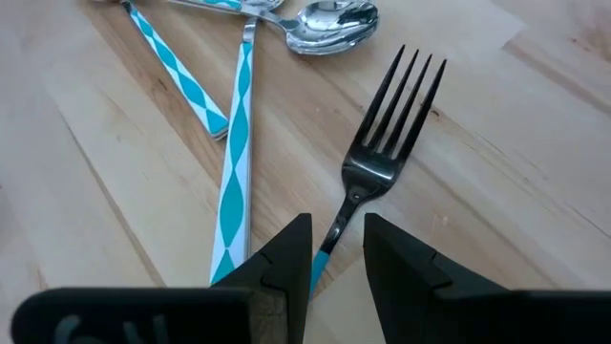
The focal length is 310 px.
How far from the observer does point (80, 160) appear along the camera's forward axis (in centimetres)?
16.1

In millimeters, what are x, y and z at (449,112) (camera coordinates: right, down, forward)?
(66, -28, 146)

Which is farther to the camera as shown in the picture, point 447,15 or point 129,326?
point 447,15

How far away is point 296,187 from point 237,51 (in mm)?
87

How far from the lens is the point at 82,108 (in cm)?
17.2

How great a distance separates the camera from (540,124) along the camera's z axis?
13.9cm

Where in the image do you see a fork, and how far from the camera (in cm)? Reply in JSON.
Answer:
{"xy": [369, 173], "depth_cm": 13.7}

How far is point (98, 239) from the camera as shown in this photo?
14.6 cm

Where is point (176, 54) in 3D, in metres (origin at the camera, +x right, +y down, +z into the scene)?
(-0.077, -0.067, 0.177)

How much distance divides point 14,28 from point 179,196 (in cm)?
17.4

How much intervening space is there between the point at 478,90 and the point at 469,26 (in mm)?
39

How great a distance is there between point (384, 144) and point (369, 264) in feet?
0.213

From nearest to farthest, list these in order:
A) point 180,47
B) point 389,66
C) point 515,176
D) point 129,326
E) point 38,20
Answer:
1. point 129,326
2. point 515,176
3. point 389,66
4. point 180,47
5. point 38,20

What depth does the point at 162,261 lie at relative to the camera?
5.46 inches

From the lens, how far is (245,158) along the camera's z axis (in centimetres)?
14.0

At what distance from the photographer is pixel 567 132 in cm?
13.6

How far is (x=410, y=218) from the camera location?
132mm

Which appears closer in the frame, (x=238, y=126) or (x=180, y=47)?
(x=238, y=126)
